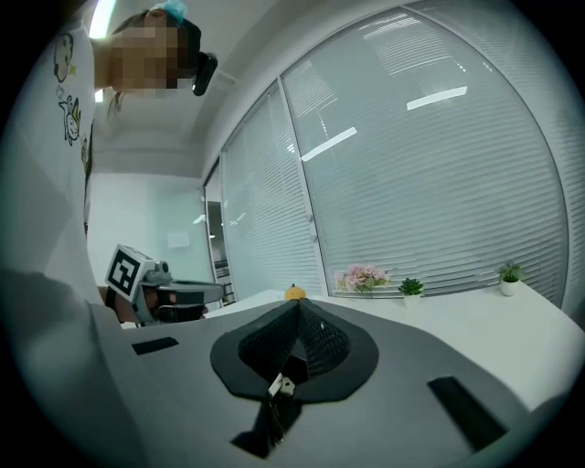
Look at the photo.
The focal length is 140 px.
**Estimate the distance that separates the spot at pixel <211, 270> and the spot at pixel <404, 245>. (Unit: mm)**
2415 mm

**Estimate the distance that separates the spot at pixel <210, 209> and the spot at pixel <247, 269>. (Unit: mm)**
1778 mm

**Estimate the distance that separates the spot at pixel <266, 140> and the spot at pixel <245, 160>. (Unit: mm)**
321 mm

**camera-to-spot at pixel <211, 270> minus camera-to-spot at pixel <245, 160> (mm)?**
868 mm

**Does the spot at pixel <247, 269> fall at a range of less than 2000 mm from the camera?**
yes

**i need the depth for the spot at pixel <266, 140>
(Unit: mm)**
891 mm

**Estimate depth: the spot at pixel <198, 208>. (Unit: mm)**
2046 mm

